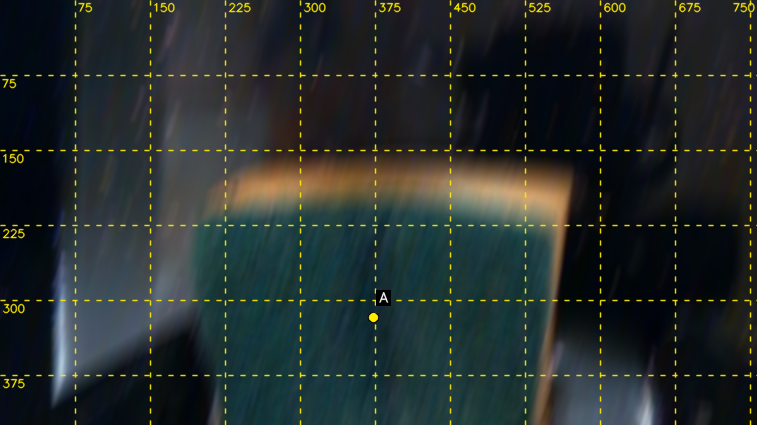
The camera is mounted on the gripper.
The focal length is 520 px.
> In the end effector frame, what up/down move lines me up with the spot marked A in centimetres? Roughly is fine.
Up: 2 cm
